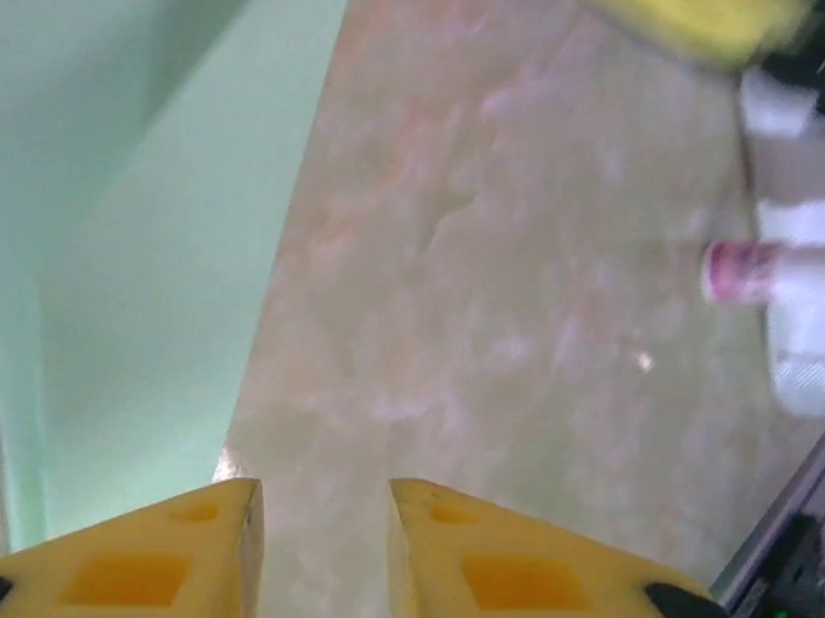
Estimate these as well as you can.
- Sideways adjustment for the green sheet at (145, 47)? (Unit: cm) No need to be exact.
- 4 centimeters left, approximately.
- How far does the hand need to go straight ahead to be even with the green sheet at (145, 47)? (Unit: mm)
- Roughly 76 millimeters.
